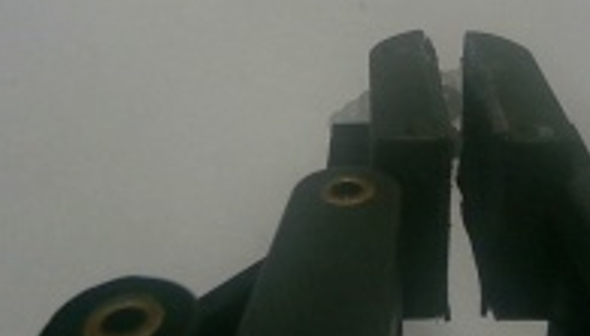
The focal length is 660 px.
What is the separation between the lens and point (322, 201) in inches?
2.89

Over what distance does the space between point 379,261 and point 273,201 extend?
0.12 m

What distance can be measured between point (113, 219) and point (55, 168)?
0.03 m

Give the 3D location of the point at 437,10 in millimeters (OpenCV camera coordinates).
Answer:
(44, -49, 197)

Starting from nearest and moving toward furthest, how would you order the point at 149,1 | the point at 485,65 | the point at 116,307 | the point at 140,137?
the point at 116,307 → the point at 485,65 → the point at 140,137 → the point at 149,1

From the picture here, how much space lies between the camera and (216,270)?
0.573 feet

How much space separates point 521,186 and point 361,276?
0.083ft

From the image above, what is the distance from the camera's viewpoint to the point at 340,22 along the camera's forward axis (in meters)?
0.20

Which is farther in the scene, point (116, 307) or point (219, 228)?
point (219, 228)

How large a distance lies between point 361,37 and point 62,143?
0.09 metres

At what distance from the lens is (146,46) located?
0.22m

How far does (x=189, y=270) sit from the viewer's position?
17.7 centimetres

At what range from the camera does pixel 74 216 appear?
0.634 ft

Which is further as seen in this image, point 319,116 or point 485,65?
point 319,116

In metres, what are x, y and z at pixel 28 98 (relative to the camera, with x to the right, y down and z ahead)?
(-0.082, -0.022, 0.218)

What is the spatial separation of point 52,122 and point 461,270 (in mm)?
130

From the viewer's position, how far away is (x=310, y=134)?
0.613ft

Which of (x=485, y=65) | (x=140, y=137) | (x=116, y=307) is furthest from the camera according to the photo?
(x=140, y=137)

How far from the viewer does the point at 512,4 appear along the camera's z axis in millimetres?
192

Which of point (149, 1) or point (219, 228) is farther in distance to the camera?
point (149, 1)

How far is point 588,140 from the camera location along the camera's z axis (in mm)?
164

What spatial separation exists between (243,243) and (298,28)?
0.234 ft

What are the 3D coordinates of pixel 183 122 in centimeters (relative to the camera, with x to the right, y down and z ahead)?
(-3.2, -1.4, 20.0)
